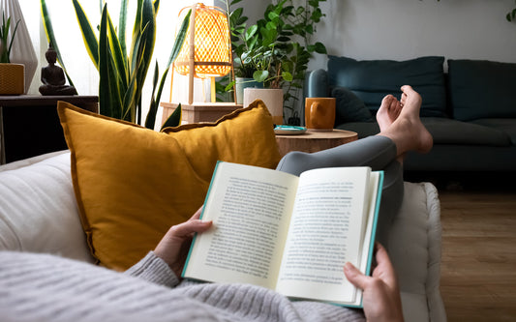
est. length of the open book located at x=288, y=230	0.31 metres
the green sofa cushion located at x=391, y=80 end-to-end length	0.60 metres
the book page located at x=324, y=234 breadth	0.12 metres
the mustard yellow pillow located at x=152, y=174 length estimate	0.41 metres
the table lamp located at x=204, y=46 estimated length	0.38 metres
